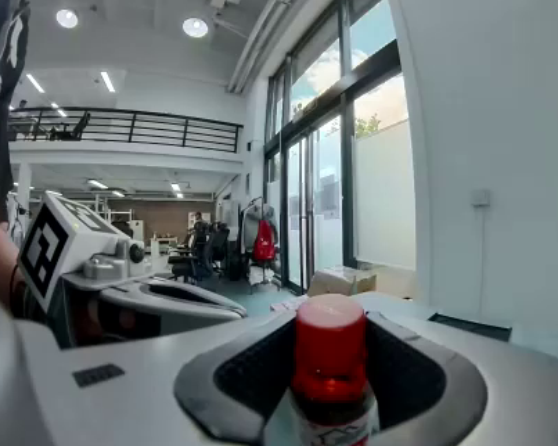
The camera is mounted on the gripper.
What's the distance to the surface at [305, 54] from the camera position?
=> roughly 3.22 metres
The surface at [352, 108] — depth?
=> roughly 2.02 metres
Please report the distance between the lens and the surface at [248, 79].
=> roughly 5.02 metres
